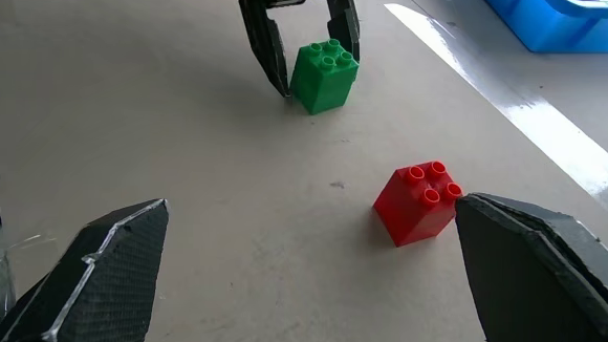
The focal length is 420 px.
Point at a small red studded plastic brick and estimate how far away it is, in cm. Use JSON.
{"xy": [415, 201], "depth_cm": 21.3}
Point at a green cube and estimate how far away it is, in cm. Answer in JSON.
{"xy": [324, 72], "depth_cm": 26.9}
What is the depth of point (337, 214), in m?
0.236
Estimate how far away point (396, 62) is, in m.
0.345
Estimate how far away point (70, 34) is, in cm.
29.7
